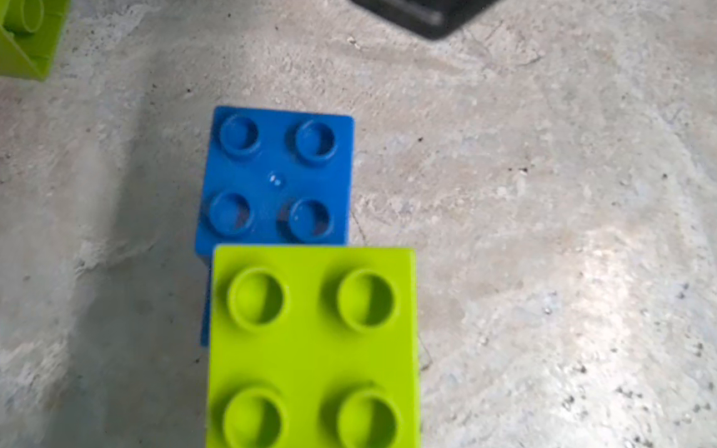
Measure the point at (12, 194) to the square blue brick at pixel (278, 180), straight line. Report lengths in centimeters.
10.3 cm
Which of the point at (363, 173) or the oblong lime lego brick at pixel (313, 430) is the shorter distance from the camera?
The oblong lime lego brick at pixel (313, 430)
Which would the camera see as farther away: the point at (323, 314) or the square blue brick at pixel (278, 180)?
The square blue brick at pixel (278, 180)
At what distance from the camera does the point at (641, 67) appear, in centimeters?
19.8 cm
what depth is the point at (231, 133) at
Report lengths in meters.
0.120 m
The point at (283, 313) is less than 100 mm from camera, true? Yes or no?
Yes
